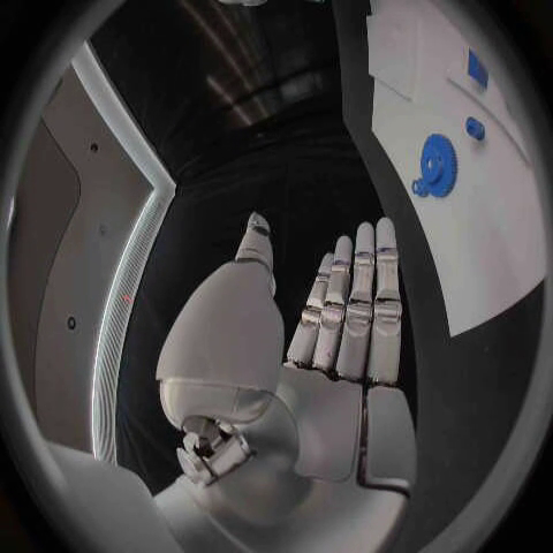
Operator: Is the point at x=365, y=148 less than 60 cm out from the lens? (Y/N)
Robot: Y.
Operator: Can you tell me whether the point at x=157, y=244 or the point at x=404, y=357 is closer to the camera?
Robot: The point at x=404, y=357.
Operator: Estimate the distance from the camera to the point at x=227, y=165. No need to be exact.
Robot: About 129 cm.
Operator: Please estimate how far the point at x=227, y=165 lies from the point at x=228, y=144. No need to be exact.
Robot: About 16 cm.
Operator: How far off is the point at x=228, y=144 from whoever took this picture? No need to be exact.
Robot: About 117 cm.
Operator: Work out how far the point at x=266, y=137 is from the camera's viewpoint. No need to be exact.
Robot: About 111 cm.
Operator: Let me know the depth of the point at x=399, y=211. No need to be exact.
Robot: About 23 cm.
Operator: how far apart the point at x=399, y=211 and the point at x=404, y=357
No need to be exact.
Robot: About 39 cm.
